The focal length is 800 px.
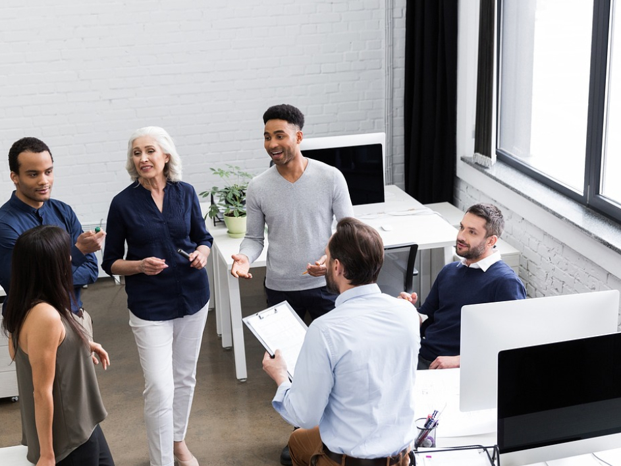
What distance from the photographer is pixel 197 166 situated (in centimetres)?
592

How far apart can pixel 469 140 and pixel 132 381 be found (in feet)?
9.02

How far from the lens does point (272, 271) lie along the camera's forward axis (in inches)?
139

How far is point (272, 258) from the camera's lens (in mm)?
3539

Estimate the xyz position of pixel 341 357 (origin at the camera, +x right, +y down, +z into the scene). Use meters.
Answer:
(0.08, 0.34, 2.18)

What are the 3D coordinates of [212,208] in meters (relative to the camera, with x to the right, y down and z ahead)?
(-0.57, -0.14, 4.68)

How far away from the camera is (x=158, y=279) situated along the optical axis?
10.5 feet

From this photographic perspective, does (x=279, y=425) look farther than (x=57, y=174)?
No

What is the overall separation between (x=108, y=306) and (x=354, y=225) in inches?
141

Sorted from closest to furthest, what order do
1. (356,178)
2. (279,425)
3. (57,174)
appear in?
1. (279,425)
2. (356,178)
3. (57,174)

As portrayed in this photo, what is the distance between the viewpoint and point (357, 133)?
617cm

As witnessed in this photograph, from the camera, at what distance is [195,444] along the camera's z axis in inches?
151

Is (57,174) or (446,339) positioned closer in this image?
(446,339)

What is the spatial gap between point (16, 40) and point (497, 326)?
13.8 feet

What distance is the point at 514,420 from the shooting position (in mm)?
2246

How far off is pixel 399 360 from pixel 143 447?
6.54 feet

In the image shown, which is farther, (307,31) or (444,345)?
(307,31)

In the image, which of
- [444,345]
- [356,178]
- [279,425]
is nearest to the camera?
[444,345]

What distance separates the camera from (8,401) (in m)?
4.36

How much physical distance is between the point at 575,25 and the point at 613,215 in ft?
3.62

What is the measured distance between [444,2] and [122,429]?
11.1 ft

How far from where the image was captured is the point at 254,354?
4.75m

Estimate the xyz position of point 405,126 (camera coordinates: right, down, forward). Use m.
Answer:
(0.70, -0.78, 5.90)
